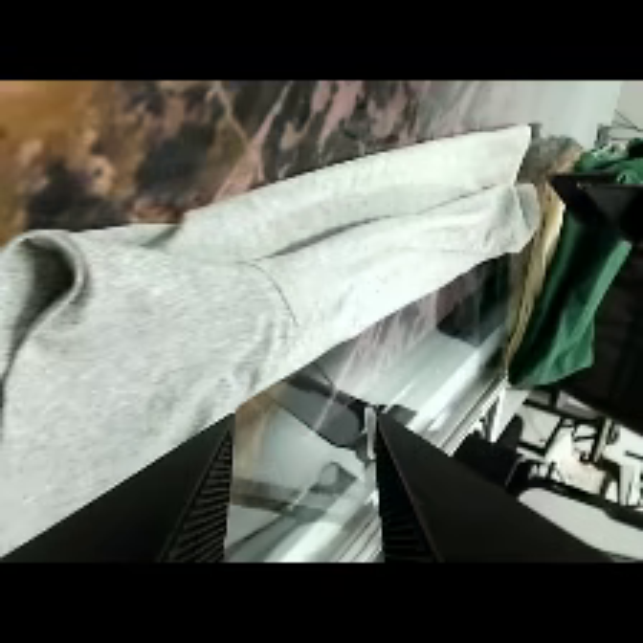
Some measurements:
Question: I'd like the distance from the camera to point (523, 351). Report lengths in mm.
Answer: 979 mm or so.

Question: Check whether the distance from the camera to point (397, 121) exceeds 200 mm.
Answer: Yes

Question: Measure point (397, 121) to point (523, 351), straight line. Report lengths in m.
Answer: Estimated: 0.582 m.

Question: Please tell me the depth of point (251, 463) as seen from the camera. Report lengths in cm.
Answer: It's 48.9 cm away.

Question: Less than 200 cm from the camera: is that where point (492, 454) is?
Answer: Yes

